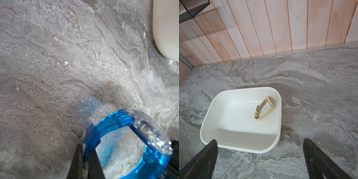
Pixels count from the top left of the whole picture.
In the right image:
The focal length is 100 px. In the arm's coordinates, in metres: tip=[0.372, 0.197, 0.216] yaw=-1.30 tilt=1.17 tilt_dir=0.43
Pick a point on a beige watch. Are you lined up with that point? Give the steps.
Beige watch: pixel (264, 108)
Spot straight below the gripper: (291, 163)
Offset right in the image ≈ -0.061 m
Offset up in the image ≈ 0.142 m
Image right, in the arm's axes = (cos(yaw), sin(yaw)) = (cos(-1.30), sin(-1.30)) = (0.267, -0.964)
Image up, in the arm's axes = (-sin(yaw), cos(yaw)) = (0.964, 0.267)
Move = offset right × image right + offset up × image up = -0.061 × (0.267, -0.964) + 0.142 × (0.964, 0.267) = (0.121, 0.097) m
New position = tip + move = (0.372, 0.197) + (0.121, 0.097) = (0.493, 0.294) m
Length of the move = √(0.121² + 0.097²) = 0.155 m
Lined up (within 0.02 m)? 0.155 ≥ 0.02, so no
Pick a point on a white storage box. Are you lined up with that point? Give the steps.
White storage box: pixel (204, 129)
Spot straight below the gripper: (291, 163)
Offset right in the image ≈ -0.240 m
Offset up in the image ≈ 0.081 m
Image right, in the arm's axes = (cos(yaw), sin(yaw)) = (cos(-1.30), sin(-1.30)) = (0.267, -0.964)
Image up, in the arm's axes = (-sin(yaw), cos(yaw)) = (0.964, 0.267)
Move = offset right × image right + offset up × image up = -0.240 × (0.267, -0.964) + 0.081 × (0.964, 0.267) = (0.014, 0.253) m
New position = tip + move = (0.372, 0.197) + (0.014, 0.253) = (0.386, 0.450) m
Length of the move = √(0.014² + 0.253²) = 0.253 m
Lined up (within 0.02 m)? 0.253 ≥ 0.02, so no
